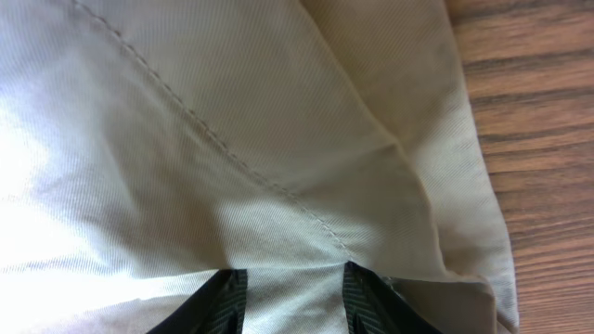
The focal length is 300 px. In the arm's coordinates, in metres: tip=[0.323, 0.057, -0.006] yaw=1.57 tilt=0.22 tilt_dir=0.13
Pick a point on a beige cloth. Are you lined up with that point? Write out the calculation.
Beige cloth: pixel (238, 134)
Going straight down, the gripper lands at: (293, 276)
Gap right in the image ≈ -0.012 m
Gap up in the image ≈ 0.051 m
Image right, in the arm's axes = (cos(yaw), sin(yaw)) = (cos(1.57), sin(1.57)) = (0.001, 1.000)
Image up, in the arm's axes = (-sin(yaw), cos(yaw)) = (-1.000, 0.001)
Move = gap right · image right + gap up · image up = -0.012 · (0.001, 1.000) + 0.051 · (-1.000, 0.001) = (-0.051, -0.012) m
Goal = tip + move = (0.323, 0.057) + (-0.051, -0.012) = (0.272, 0.045) m
Length of the move = √((-0.051)² + (-0.012)²) = 0.052 m
Lined up (within 0.02 m)? 0.052 ≥ 0.02, so no
